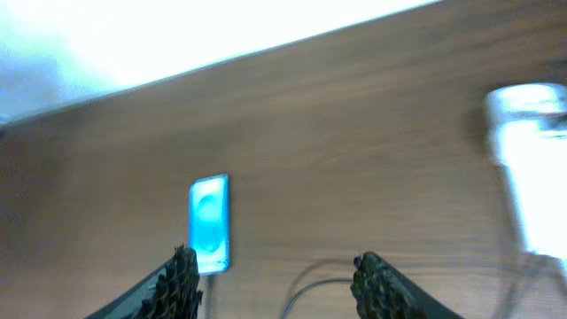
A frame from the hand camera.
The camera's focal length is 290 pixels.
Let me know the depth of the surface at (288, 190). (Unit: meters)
0.469

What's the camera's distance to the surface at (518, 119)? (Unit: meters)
0.358

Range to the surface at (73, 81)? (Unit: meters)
0.681

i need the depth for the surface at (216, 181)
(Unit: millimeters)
514

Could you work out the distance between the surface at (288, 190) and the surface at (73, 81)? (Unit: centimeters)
59.9

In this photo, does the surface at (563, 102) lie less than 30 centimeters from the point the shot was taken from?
No.

